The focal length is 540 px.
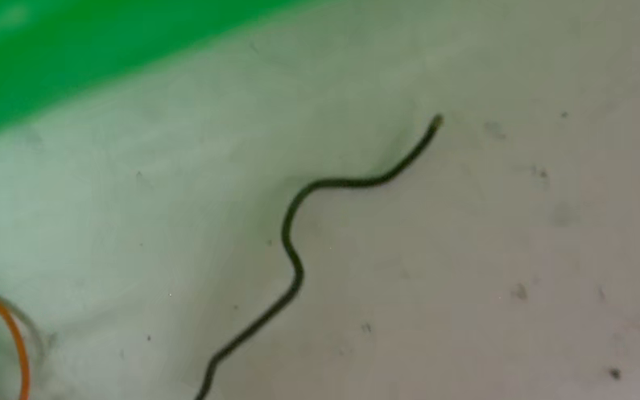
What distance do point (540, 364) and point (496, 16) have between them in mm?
65

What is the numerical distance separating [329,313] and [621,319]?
0.180 feet

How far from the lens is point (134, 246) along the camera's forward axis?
0.12 metres

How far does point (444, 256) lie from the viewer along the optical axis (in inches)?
4.63

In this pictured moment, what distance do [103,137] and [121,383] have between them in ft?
0.18

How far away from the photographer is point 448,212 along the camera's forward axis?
0.12 m

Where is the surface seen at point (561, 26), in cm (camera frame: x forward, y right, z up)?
(11.8, 4.5, 3.1)

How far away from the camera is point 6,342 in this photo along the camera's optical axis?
0.403ft

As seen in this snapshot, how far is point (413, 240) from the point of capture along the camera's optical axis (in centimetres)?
11.8

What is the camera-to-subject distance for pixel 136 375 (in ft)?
0.40

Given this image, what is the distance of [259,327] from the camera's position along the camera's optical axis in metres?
0.12

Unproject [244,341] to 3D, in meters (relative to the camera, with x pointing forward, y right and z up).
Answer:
(0.119, -0.018, -0.030)

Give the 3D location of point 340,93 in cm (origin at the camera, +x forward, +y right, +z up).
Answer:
(12.0, 0.3, 2.1)

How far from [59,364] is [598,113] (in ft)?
0.42

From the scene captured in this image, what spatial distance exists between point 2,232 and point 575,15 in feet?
0.44

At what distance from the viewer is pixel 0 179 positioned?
125 mm

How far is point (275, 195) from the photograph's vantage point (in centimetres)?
12.0

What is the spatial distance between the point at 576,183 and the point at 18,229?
0.406 feet
